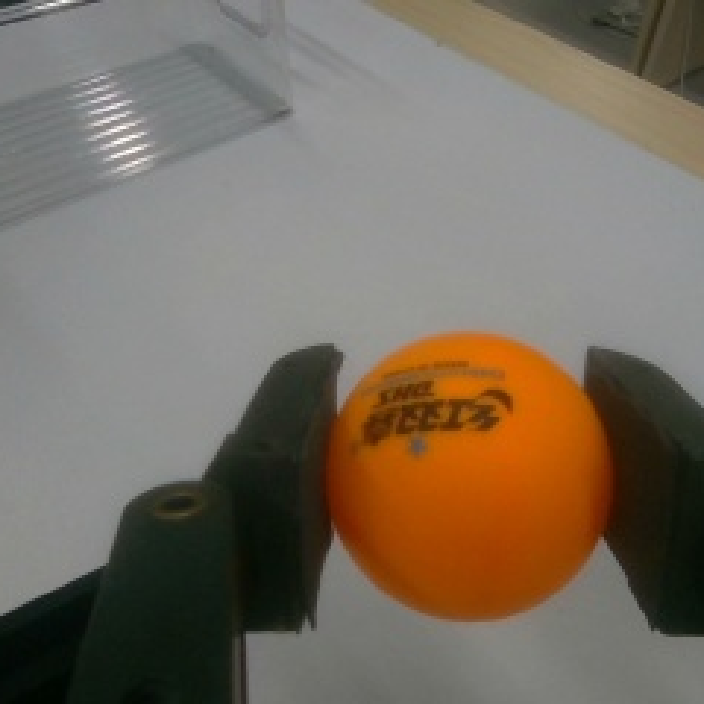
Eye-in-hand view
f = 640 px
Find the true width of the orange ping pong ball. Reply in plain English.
Just about 3.6cm.
